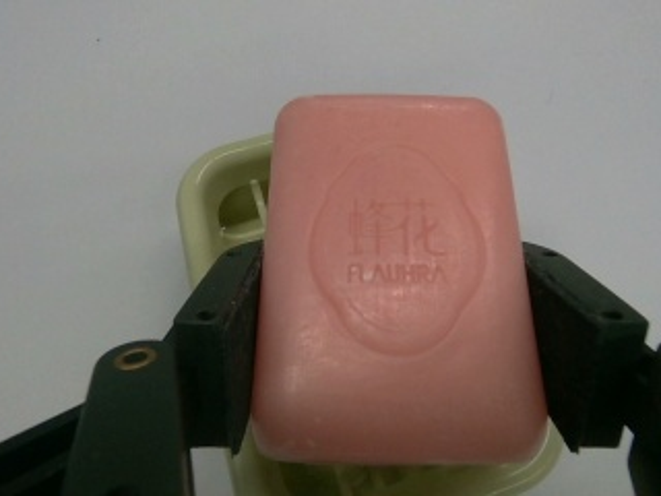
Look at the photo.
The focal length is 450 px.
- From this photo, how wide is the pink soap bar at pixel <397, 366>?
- roughly 4.6 cm
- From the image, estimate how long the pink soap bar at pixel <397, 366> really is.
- 6.5 cm.
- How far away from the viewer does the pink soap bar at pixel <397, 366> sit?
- 7.1 cm or so.
